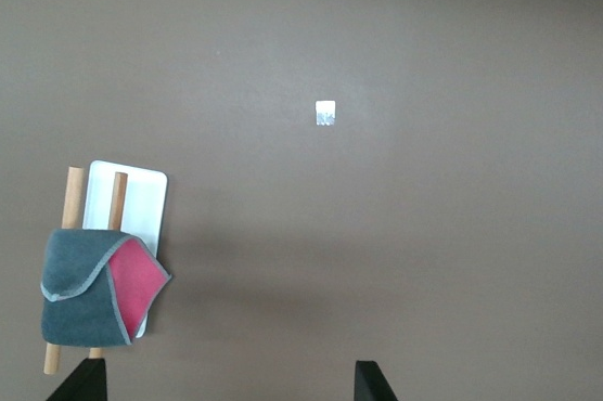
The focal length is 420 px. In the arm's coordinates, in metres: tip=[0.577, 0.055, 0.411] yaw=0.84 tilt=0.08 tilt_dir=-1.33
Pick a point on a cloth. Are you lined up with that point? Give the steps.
Cloth: pixel (102, 280)
Spot straight below the gripper: (266, 206)
Gap right in the image ≈ -0.180 m
Gap up in the image ≈ -0.061 m
Image right, in the arm's axes = (cos(yaw), sin(yaw)) = (cos(0.84), sin(0.84)) = (0.667, 0.745)
Image up, in the arm's axes = (-sin(yaw), cos(yaw)) = (-0.745, 0.667)
Move = gap right × image right + gap up × image up = -0.180 × (0.667, 0.745) + (-0.061) × (-0.745, 0.667) = (-0.075, -0.175) m
Goal = tip + move = (0.577, 0.055) + (-0.075, -0.175) = (0.502, -0.120) m
Length of the move = √((-0.075)² + (-0.175)²) = 0.190 m
Lined up (within 0.02 m)? 0.190 ≥ 0.02, so no
